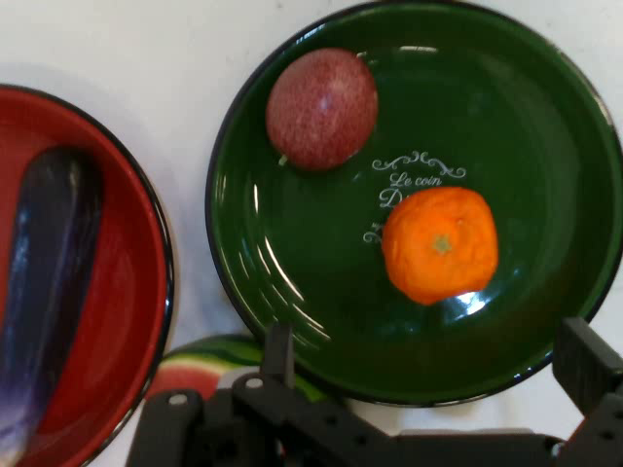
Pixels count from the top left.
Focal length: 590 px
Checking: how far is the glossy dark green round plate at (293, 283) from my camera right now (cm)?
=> 34.7 cm.
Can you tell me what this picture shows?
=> A robot gripper's view looks down on a white surface with a green plate holding two round fruits, a red plate with a dark purple aubergine, and something with a watermelon-like look partly hidden below.
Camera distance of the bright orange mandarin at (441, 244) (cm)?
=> 29.2 cm.
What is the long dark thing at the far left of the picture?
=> An aubergine
